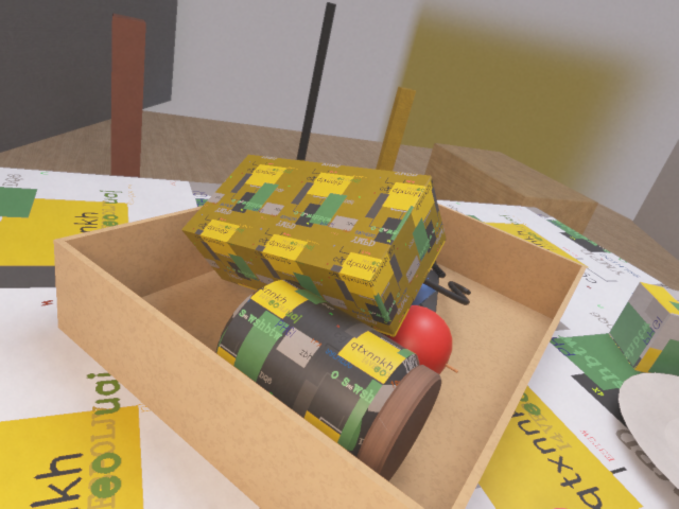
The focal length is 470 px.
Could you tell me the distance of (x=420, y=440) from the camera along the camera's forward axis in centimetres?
33.5

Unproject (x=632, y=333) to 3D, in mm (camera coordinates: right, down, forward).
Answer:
(314, 85, 506)

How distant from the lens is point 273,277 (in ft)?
1.17

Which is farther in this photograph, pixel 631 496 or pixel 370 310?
pixel 631 496

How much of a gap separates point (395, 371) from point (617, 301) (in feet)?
1.66

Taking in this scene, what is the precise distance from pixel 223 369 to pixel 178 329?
0.131 ft

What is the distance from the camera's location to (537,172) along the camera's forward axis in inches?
105.40

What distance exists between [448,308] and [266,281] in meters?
0.23

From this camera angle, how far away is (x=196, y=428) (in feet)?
0.93

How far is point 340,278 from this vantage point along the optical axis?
0.30 m

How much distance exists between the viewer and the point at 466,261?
22.90 inches

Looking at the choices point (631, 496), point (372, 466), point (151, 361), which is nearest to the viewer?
point (372, 466)

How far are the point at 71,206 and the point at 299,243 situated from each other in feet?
1.12

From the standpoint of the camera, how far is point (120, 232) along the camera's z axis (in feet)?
1.18

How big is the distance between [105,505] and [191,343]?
0.09 metres

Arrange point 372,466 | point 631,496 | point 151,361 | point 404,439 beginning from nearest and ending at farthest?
point 372,466, point 404,439, point 151,361, point 631,496

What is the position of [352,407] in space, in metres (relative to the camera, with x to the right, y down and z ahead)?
(0.007, 0.082, 0.253)

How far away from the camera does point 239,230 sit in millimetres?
353

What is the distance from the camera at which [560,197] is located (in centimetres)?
227.1

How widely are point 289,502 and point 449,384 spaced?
19.0 centimetres

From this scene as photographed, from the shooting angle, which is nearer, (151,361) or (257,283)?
(151,361)

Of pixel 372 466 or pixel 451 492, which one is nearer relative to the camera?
pixel 372 466

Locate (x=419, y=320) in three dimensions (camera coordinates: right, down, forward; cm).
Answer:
(6.0, 5.0, 35.6)
